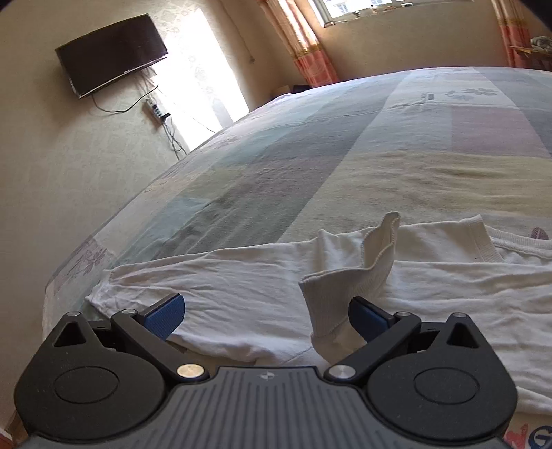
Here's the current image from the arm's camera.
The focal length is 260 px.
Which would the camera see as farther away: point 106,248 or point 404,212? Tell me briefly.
Point 106,248, it's more distant.
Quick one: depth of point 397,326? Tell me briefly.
It's 7.5 cm away.
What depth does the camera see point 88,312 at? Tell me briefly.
38.8 cm, roughly.
